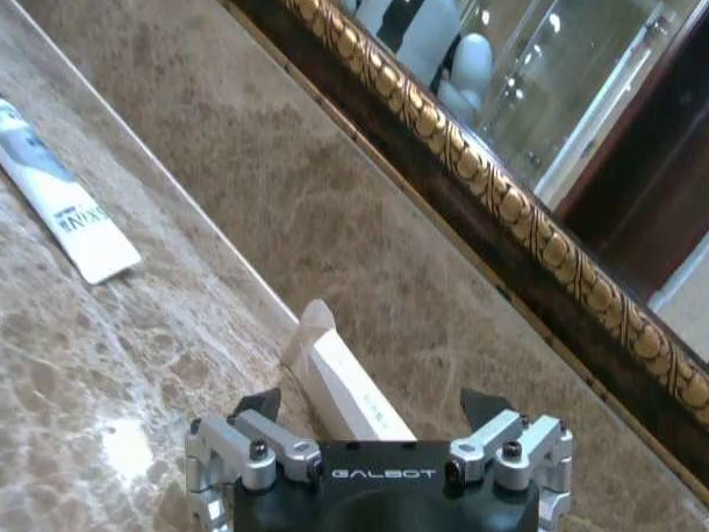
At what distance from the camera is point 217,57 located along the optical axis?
0.336 meters

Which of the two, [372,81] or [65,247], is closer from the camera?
[65,247]

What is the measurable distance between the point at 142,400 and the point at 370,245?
0.191 m

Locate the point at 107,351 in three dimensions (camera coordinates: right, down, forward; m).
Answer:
(-0.120, 0.031, 0.182)

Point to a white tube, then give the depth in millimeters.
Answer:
[52, 181], 212 millimeters

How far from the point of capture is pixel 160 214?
30.0 centimetres

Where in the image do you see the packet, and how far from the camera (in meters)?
(343,379), 0.237 meters

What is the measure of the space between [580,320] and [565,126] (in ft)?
6.560

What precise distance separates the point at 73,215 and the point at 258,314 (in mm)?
132

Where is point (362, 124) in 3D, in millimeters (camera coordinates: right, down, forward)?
(6, -87, 313)

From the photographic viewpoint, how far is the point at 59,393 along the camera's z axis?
153mm

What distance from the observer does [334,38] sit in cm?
30.0

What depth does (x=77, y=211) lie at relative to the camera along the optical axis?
0.695ft

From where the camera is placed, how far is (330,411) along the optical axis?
24.3 cm

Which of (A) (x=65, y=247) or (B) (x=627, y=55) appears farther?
(B) (x=627, y=55)

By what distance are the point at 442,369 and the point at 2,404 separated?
0.881 ft

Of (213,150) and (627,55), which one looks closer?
(213,150)

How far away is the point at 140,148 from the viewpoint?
35.3 cm

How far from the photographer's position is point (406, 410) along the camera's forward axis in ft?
1.061
